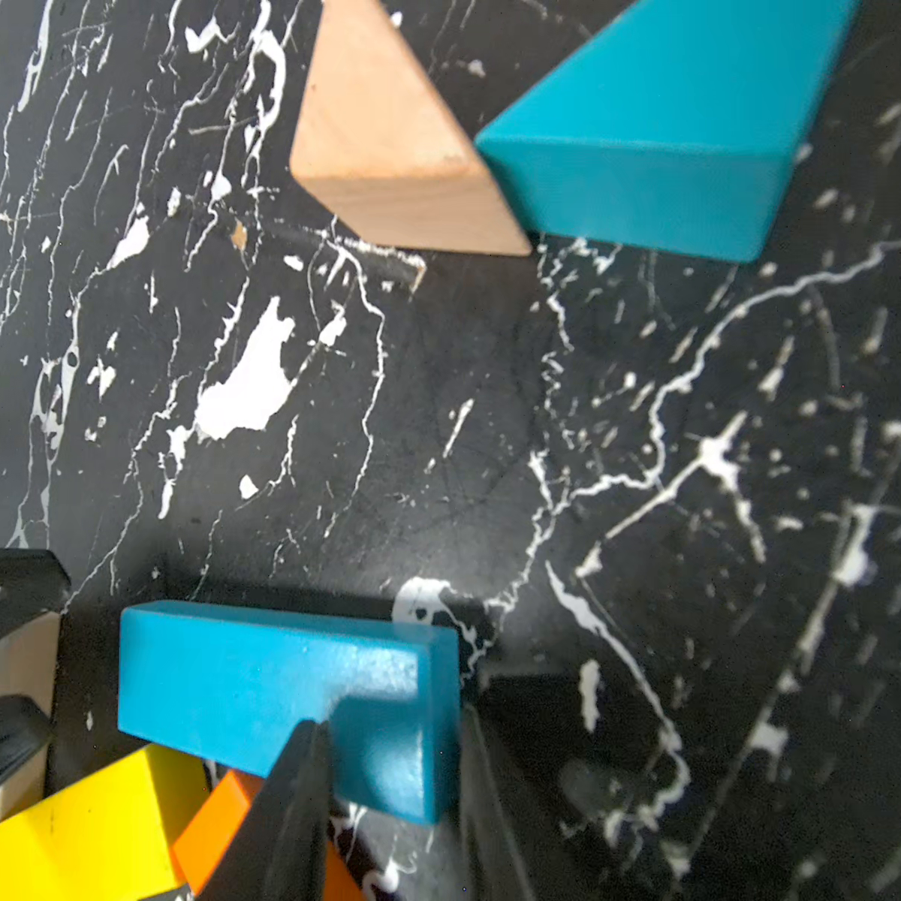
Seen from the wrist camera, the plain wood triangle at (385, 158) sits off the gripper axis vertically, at 0.092 metres up.
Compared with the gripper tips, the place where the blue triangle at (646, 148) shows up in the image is higher.
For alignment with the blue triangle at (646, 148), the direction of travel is right.
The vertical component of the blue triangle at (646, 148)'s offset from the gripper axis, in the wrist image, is 0.092 metres up.
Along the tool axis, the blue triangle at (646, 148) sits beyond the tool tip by 0.012 metres.
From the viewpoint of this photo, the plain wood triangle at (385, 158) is 0.085 metres away.
